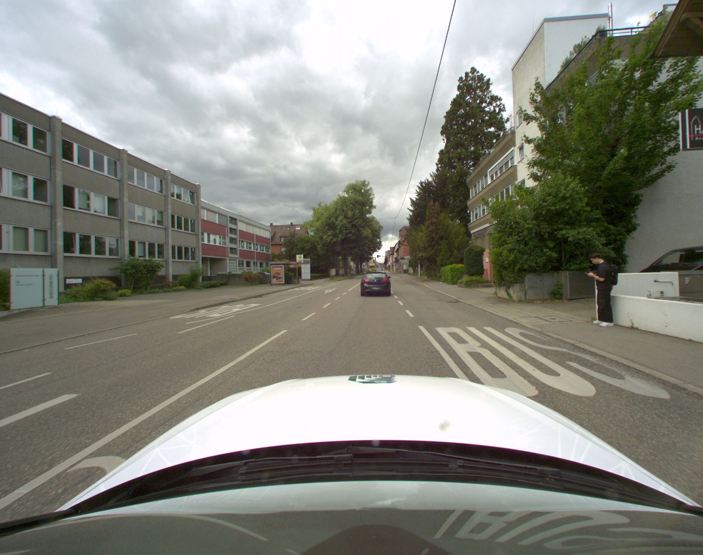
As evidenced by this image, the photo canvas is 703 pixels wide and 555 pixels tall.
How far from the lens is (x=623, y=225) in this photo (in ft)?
37.6

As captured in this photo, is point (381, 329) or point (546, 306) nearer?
point (381, 329)

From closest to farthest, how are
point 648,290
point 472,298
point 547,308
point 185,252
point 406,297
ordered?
1. point 648,290
2. point 547,308
3. point 472,298
4. point 406,297
5. point 185,252

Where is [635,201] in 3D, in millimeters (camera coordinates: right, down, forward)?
(12056, -3186, 11335)

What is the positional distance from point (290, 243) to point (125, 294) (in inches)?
1441

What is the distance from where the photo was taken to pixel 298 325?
7.94 metres

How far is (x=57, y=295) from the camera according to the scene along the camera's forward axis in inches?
595

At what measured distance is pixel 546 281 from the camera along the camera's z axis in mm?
11057

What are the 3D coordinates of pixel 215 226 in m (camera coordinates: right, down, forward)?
(-18.39, -6.89, 39.97)

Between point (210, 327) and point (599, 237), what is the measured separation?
13.5 m

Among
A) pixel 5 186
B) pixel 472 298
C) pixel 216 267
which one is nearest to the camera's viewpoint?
pixel 472 298

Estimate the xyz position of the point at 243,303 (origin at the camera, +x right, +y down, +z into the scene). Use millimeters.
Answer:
(-5856, 1387, 16124)

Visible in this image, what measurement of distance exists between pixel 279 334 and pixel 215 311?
774 centimetres

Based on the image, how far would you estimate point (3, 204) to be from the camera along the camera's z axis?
1762 centimetres

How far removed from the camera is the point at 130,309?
43.7ft

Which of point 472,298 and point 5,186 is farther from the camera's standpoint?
point 5,186

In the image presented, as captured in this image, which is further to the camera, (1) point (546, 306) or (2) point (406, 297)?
(2) point (406, 297)

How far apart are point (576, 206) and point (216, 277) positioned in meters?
34.8

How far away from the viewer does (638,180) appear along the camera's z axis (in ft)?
40.8

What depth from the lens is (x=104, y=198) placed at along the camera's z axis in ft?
81.5

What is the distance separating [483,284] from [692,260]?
9626mm

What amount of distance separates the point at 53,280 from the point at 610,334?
21.9 meters

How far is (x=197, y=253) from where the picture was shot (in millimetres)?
34658
